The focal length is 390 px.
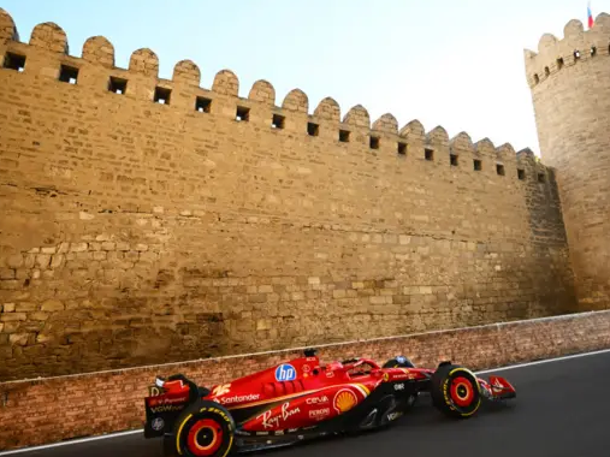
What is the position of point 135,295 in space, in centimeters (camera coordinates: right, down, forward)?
(-301, 119, 724)

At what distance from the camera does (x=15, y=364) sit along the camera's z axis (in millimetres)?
6356

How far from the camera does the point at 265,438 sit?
3.60 metres

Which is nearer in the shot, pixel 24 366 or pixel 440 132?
pixel 24 366

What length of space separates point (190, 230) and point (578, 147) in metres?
12.0

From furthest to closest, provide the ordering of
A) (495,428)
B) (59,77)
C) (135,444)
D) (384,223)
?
1. (384,223)
2. (59,77)
3. (135,444)
4. (495,428)

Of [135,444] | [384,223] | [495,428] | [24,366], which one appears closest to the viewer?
[495,428]

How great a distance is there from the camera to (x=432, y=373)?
431 centimetres

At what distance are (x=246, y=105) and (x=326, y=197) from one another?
285 cm

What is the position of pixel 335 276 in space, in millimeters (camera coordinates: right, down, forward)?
(696, 1075, 8843)

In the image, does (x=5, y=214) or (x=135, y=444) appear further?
(x=5, y=214)

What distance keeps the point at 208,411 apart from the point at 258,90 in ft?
25.3

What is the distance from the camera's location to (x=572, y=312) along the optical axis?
11.1 m

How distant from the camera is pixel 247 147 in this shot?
350 inches

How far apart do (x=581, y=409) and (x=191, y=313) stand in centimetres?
617

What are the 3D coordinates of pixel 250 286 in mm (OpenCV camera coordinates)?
(-1083, 1184, 8067)

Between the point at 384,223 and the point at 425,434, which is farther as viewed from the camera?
the point at 384,223

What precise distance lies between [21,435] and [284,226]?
5.44 metres

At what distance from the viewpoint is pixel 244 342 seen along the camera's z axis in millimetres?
7721

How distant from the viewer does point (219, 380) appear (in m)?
5.33

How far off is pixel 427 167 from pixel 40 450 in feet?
32.1

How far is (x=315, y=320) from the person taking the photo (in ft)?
27.5

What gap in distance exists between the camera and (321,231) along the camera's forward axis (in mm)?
9035
